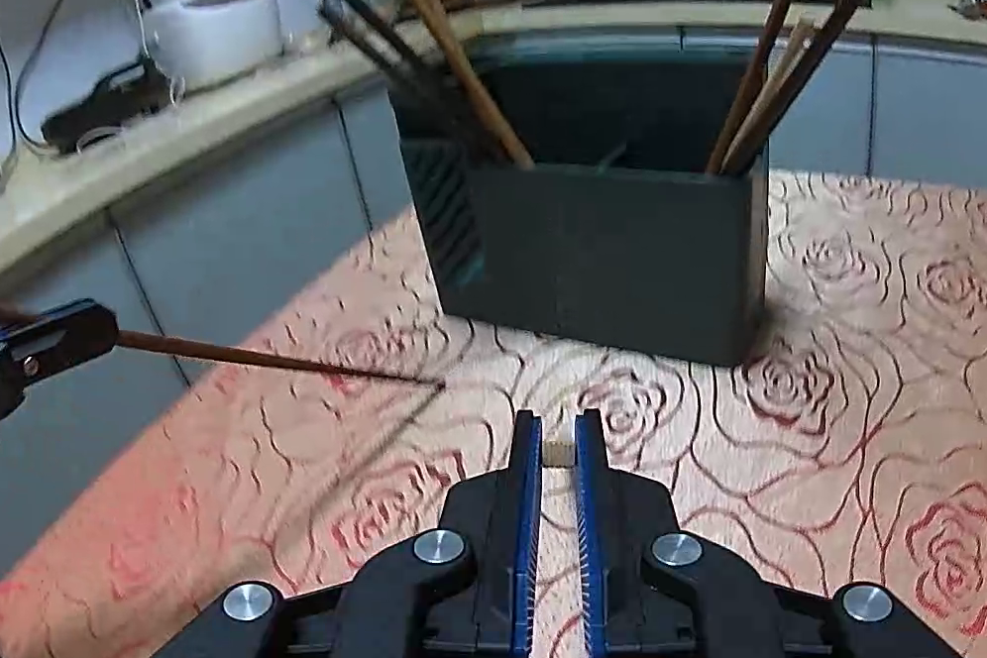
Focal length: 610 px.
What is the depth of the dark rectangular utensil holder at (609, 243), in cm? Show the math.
Real size ≈ 16.3 cm
Opposite edges: (578, 339), (581, 60)
Size in the image = √((581 − 578)² + (339 − 60)²) = 279 px
Depth = focal length × real size / size in the image = 610 × 16.3 / 279 = 35.6 cm
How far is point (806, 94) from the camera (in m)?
1.028
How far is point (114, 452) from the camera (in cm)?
61.2
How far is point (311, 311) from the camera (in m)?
0.449
